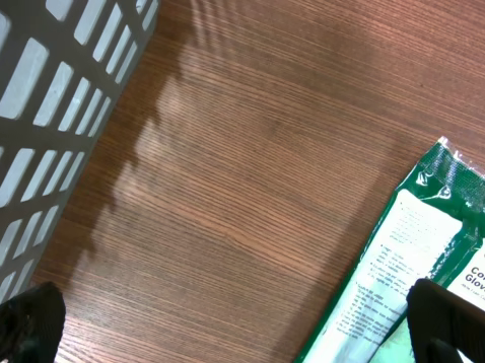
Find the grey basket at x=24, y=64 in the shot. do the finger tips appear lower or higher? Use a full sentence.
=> In the shot, the finger tips appear lower than the grey basket at x=24, y=64.
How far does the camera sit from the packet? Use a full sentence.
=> The distance from the camera to the packet is 24.3 centimeters.
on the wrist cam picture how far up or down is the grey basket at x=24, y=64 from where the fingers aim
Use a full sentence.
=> For the arm to point straight at the grey basket, its up/down shift in the gripper's own frame is 6.1 centimeters up.
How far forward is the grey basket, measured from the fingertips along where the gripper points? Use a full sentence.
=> The grey basket lies ahead of the gripper tips, along the gripper axis, by 3.8 centimeters.
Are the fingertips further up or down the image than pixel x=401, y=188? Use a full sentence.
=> The fingertips are further down in the image.
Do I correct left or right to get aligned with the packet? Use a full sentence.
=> The packet lies to the gripper's right.
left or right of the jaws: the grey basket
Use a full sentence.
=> To bring the tool in line with the grey basket, nudge it left.
